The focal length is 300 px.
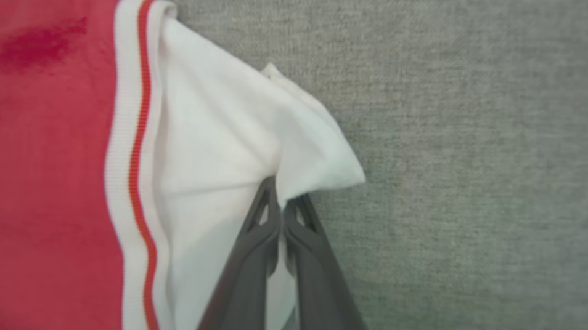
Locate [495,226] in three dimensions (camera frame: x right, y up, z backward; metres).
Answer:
(0.058, -0.018, -0.092)

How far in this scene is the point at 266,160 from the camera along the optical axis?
0.089 metres

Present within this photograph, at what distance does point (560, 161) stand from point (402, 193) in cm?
4.3

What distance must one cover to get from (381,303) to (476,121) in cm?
6.2

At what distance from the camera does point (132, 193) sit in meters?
0.091

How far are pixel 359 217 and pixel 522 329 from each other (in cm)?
6.0

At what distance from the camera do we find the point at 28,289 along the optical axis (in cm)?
10.3

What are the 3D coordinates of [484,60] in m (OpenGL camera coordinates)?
(0.052, 0.029, -0.085)

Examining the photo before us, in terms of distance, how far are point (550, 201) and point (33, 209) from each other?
163 millimetres

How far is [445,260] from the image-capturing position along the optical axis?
94mm

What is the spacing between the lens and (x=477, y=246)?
0.093 metres

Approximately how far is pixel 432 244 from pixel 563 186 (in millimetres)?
39

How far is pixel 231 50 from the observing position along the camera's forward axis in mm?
90

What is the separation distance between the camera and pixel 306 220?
8.4 cm

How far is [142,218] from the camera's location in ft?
0.305

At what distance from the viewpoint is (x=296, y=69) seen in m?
0.090

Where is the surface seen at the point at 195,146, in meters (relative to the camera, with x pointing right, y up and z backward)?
(-0.030, 0.006, -0.091)

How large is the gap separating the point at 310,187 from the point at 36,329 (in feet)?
0.391
